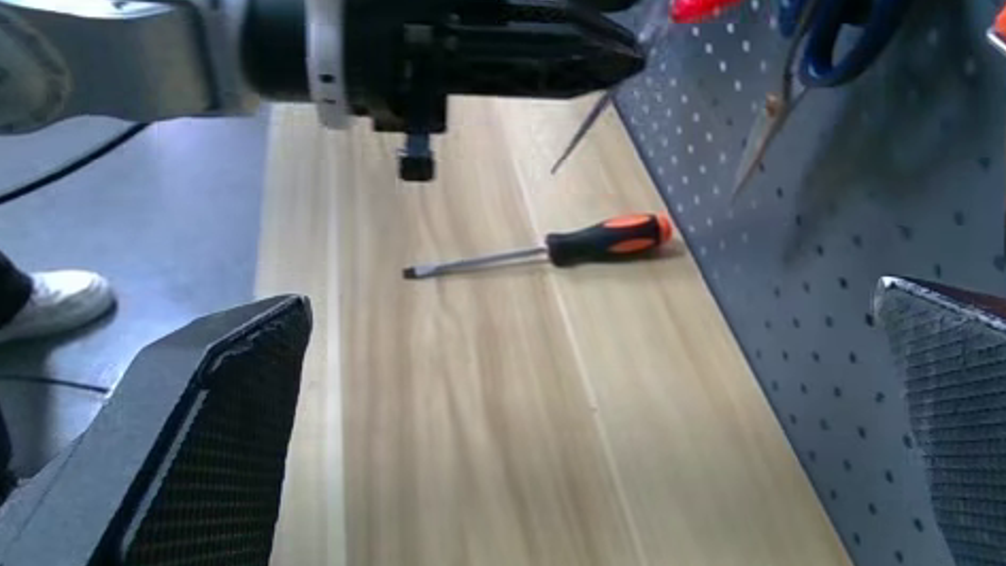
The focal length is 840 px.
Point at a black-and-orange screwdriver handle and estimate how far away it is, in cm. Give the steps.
Position in the image: (624, 239)
Edge pixels: (550, 257), (671, 225)
Span in the image = sqrt((671 - 550)^2 + (257 - 225)^2) = 125 px
True span: about 8.6 cm
Depth = focal length * true span / span in the image = 840 * 8.6 / 125 = 57.8 cm
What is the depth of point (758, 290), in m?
0.47
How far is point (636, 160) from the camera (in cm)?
62.6
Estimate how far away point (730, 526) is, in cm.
38.6
